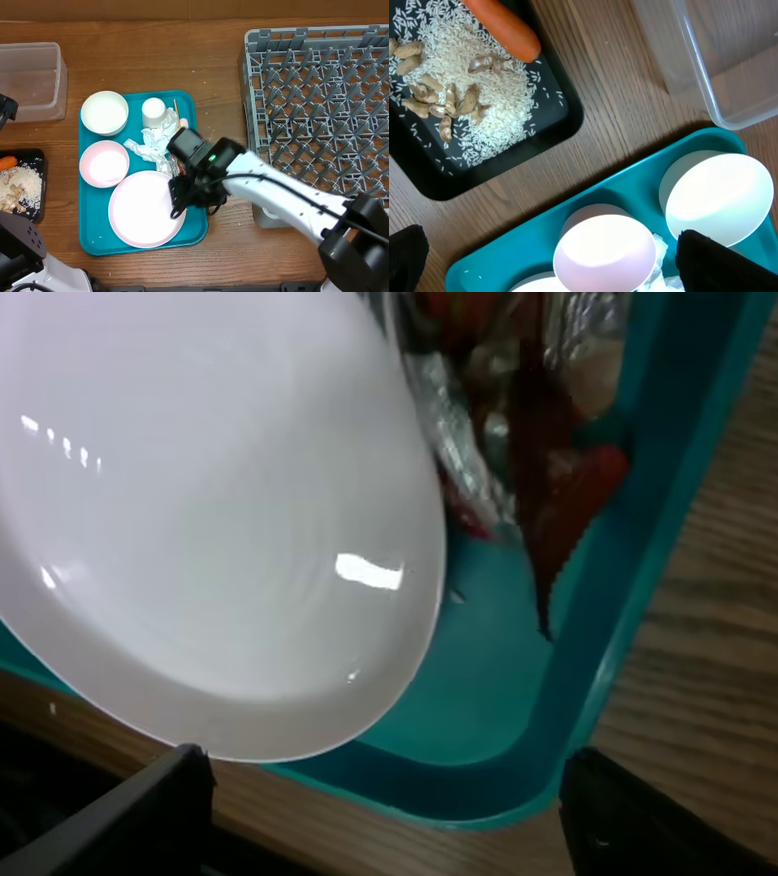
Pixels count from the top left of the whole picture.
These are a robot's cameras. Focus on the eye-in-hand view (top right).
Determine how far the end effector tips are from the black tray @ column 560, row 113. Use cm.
20.8 cm
